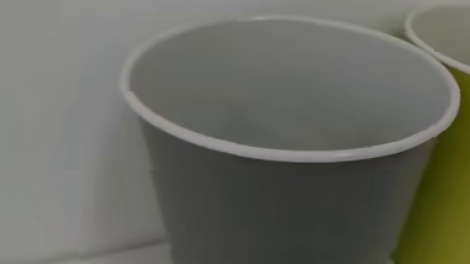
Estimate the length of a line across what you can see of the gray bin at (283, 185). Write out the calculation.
Real size ≈ 17.4 cm
Opposite edges: (166, 228), (429, 152)
Apparent size = sqrt((429 - 166)^2 + (228 - 152)^2) = 274 px
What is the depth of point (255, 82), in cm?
40.6
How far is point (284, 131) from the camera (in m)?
0.43
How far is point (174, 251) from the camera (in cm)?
33.4
